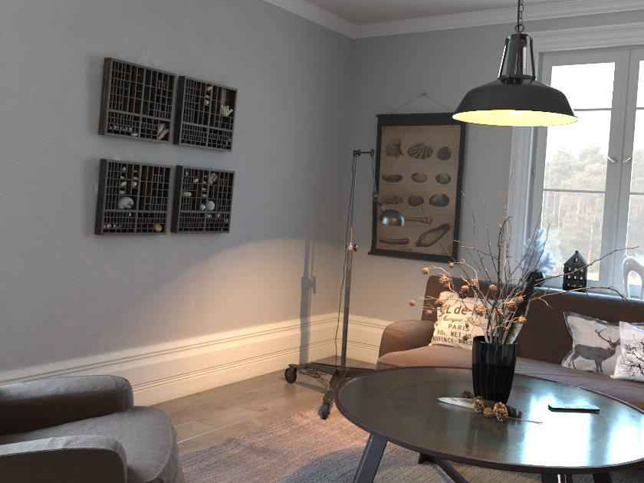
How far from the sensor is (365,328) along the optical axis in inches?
220

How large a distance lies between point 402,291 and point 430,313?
2.61 meters

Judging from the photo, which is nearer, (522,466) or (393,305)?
(522,466)

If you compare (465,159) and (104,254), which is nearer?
(104,254)

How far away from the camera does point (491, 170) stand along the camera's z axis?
496 cm

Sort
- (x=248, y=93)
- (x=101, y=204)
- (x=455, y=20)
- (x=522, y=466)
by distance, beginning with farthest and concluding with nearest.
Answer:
(x=455, y=20), (x=248, y=93), (x=101, y=204), (x=522, y=466)

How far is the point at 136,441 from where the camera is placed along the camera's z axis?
228cm

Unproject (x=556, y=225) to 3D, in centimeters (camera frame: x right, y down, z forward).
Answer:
(164, -11, 475)

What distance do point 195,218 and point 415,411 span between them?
6.99ft

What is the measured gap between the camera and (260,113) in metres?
4.76

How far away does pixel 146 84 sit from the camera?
12.7ft

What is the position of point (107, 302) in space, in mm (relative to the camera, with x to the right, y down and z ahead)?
(-1204, 342, 3836)

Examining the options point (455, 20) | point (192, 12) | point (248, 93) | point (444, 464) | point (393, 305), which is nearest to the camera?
point (444, 464)

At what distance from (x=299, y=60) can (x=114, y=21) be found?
66.2 inches

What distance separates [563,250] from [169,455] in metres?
3.38

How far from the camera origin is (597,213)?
4589 millimetres

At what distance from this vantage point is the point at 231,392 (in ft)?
14.7

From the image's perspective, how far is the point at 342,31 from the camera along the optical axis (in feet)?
18.0

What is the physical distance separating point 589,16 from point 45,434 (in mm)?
4137

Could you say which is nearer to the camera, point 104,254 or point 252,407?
point 104,254

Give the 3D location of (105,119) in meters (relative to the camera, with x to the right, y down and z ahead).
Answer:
(-1.16, -0.66, 3.65)

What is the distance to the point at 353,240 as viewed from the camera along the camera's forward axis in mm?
5658

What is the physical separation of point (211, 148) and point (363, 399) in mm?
2150
